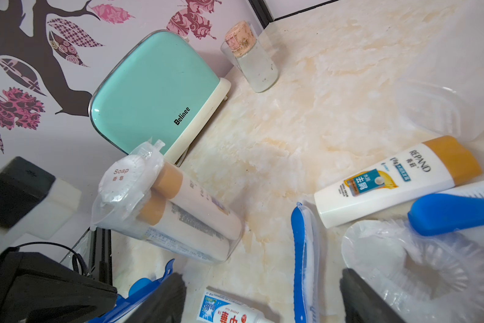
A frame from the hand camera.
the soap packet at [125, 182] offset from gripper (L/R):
Left: 114mm
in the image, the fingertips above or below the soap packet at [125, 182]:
Below
